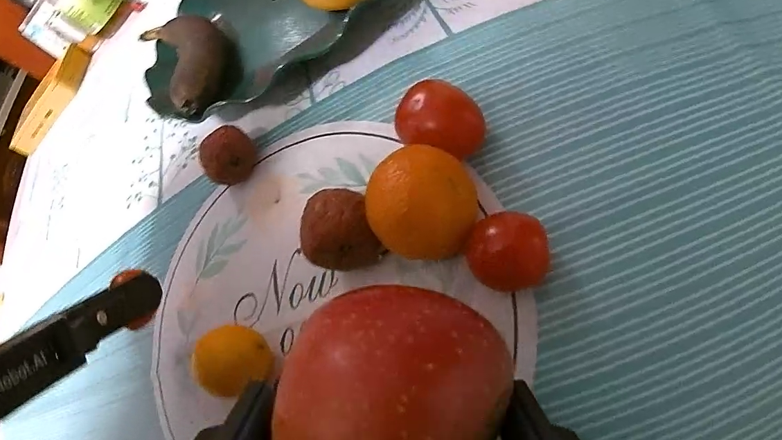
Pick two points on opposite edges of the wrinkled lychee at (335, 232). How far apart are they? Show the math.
Actual span: about 3.2 cm
Edge pixels: (318, 191), (351, 270)
Span in the image = sqrt((351 - 318)^2 + (270 - 191)^2) = 86 px
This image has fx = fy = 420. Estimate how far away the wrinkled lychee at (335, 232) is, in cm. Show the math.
Distance = focal length * actual span / span in the image = 420 * 3.2 / 86 = 15.6 cm
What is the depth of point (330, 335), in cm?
9.7
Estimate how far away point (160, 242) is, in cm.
24.1
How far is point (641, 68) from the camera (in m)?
0.14
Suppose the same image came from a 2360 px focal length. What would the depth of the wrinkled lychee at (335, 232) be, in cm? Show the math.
Distance = focal length * actual span / span in the image = 2360 * 3.2 / 86 = 87.8 cm
